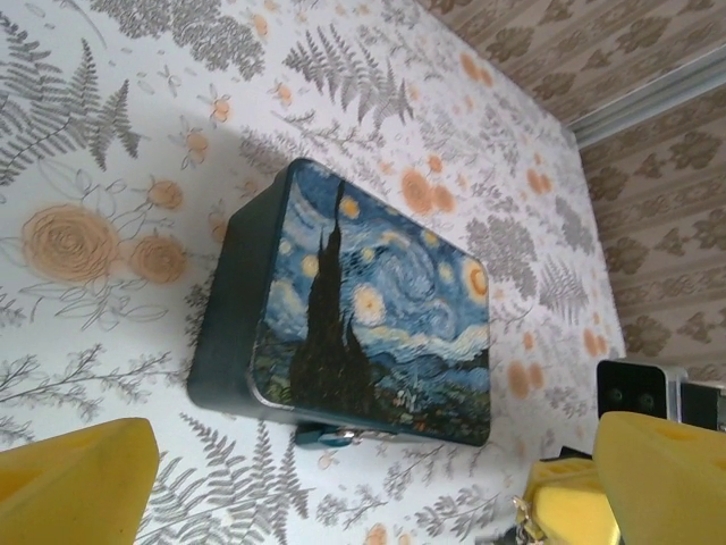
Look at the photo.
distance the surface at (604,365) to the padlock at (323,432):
6.8 inches
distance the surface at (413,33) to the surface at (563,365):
17.0 inches
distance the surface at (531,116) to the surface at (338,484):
24.7 inches
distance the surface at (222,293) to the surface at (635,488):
8.0 inches
